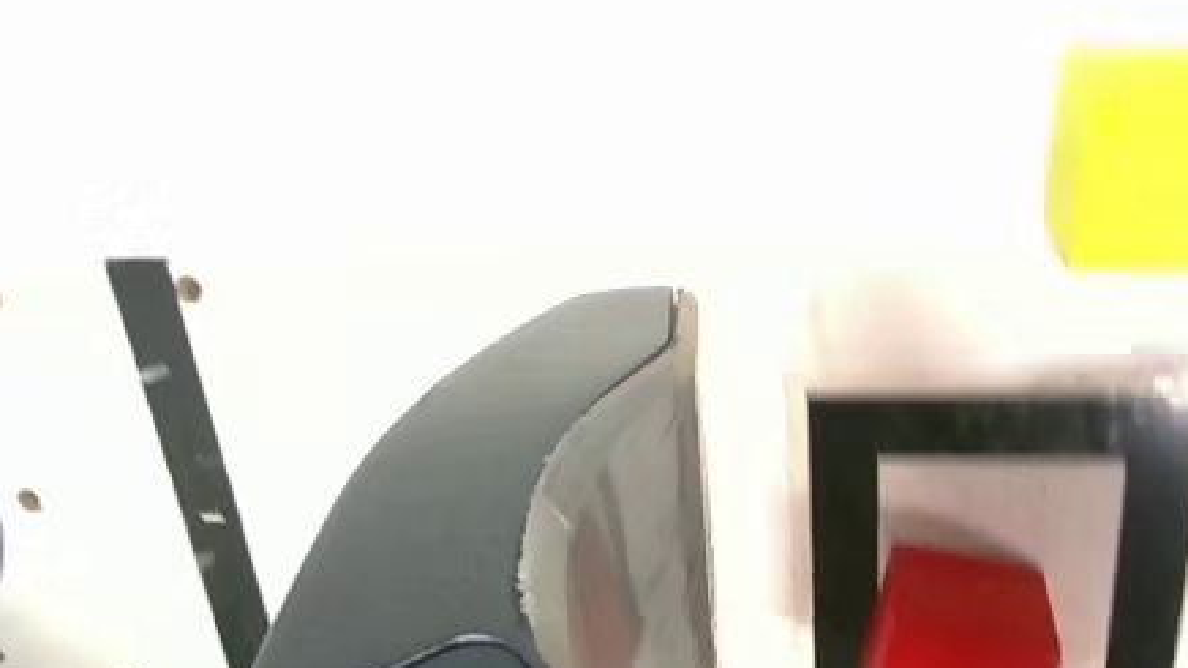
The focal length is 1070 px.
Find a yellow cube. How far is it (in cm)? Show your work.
Location: (1175, 167)
Edge pixels: (1183, 53), (1183, 268)
Apparent span = 268 - 53 = 215 px
Physical span ~ 4.0 cm
Depth = focal length * physical span / apparent span = 1070 * 4.0 / 215 = 19.9 cm
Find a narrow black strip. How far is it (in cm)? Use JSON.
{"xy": [140, 282], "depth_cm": 29.0}
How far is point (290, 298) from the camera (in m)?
0.285
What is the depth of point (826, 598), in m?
0.294
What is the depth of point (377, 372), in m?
0.289
